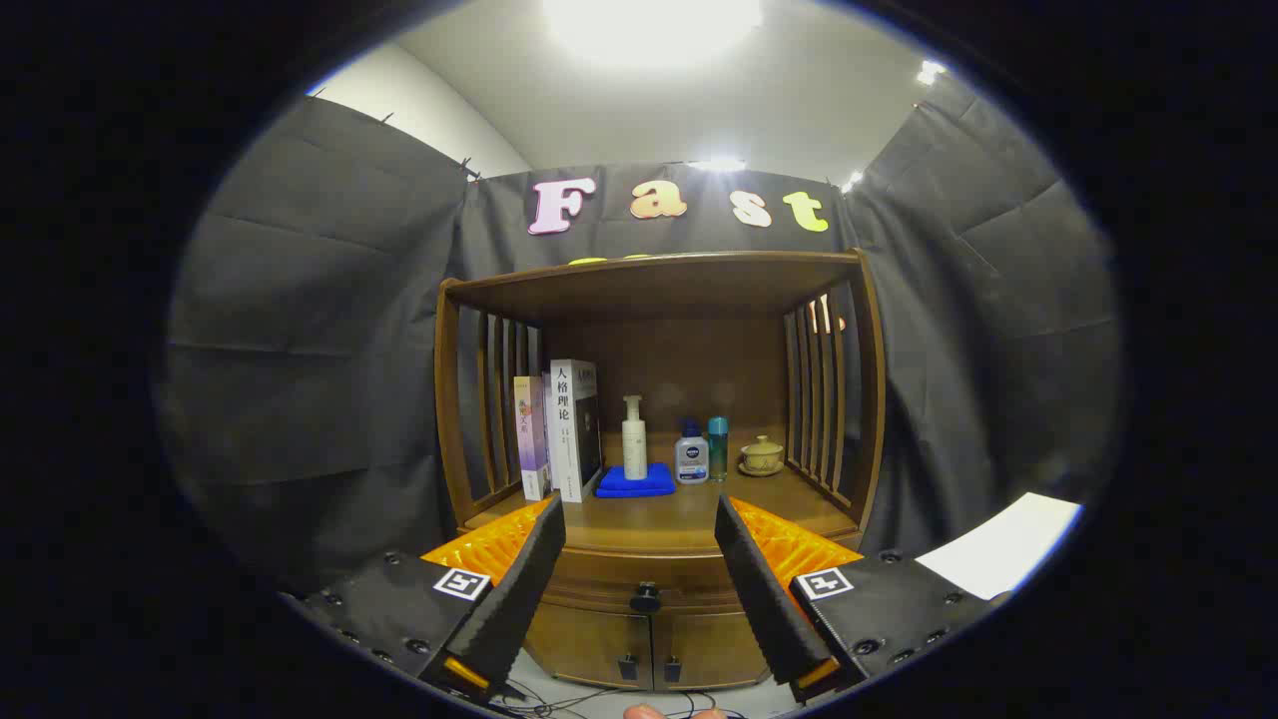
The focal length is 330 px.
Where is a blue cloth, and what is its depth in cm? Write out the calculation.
Position in the image: (654, 485)
Endpoints: (598, 484), (671, 478)
Apparent size = √((671 − 598)² + (484 − 478)²) = 73 px
True size ≈ 12.3 cm
Distance = focal length × true size / apparent size = 330 × 12.3 / 73 = 55.6 cm
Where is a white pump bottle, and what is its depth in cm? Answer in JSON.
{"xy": [632, 427], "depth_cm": 57.3}
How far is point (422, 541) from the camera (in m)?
0.699
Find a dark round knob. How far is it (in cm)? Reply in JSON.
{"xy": [645, 602], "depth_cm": 30.0}
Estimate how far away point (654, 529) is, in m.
0.383
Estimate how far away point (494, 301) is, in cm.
45.5
